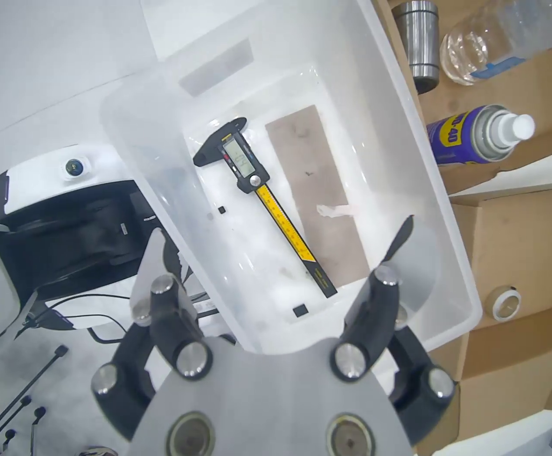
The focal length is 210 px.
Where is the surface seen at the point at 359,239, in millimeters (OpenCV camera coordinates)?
(102, 13, 254)

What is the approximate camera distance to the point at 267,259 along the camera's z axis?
25.7 cm

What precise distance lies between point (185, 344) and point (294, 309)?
0.740 feet

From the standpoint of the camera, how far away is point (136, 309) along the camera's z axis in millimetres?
82

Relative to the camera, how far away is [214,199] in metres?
0.238

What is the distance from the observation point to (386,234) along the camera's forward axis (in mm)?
254

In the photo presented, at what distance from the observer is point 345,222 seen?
0.248 metres

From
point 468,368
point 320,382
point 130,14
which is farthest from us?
point 130,14

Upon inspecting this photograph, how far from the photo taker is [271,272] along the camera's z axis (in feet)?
0.856

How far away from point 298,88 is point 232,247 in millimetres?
193

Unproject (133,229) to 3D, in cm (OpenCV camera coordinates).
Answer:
(-50.5, 0.6, 71.8)

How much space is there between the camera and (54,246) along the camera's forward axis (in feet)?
2.044

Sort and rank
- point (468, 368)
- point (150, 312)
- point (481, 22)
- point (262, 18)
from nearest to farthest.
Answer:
point (150, 312), point (262, 18), point (481, 22), point (468, 368)

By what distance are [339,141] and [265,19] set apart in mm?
133

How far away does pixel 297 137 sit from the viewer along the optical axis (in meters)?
0.225

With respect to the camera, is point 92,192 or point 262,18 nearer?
point 262,18

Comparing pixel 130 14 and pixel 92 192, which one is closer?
pixel 92 192

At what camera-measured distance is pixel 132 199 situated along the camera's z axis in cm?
70.3

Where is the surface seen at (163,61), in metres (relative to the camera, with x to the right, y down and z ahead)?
(-0.073, -0.108, 0.124)

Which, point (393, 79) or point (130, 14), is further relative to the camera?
point (130, 14)

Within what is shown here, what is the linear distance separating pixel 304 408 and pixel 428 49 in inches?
10.42

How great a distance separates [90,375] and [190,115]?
1.641 m

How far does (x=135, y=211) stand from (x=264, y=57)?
28.94 inches
